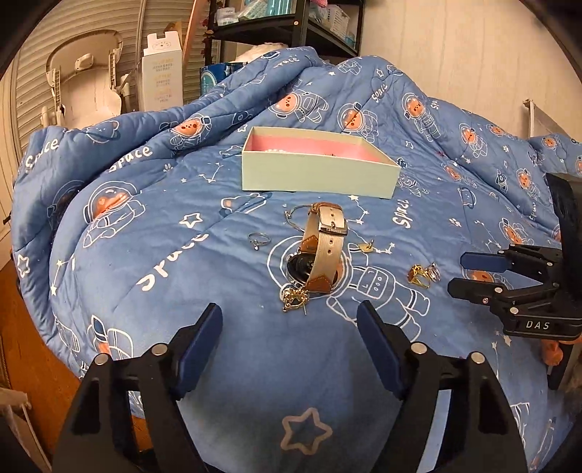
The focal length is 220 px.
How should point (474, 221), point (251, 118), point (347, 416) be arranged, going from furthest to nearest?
point (251, 118)
point (474, 221)
point (347, 416)

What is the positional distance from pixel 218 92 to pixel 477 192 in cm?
60.4

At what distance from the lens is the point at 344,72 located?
0.363 metres

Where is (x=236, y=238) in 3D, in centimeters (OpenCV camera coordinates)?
(-4.5, -0.6, 18.5)

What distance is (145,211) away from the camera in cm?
19.1

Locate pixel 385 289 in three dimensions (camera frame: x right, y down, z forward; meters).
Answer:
(0.072, 0.034, 0.158)

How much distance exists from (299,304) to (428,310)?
101 millimetres

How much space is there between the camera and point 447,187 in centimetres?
35.1

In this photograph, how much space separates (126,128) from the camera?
227 mm

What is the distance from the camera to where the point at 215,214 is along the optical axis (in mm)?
211

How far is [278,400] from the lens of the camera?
0.092 meters

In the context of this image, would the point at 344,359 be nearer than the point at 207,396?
No

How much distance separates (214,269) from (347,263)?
0.104 m

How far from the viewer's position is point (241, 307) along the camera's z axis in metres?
0.133

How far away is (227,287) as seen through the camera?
0.469ft

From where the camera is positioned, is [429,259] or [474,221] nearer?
[429,259]

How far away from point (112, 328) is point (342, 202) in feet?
0.830

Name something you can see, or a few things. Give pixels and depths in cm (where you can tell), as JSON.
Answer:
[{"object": "beige-strap watch", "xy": [320, 243], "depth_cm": 13.5}, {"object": "pale green box", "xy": [316, 174], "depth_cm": 24.9}, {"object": "thin ring", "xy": [259, 239]}, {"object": "wooden floor", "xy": [22, 327]}, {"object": "white carton", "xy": [162, 73], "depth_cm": 38.2}, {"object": "quilt", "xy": [163, 226], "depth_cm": 18.1}]
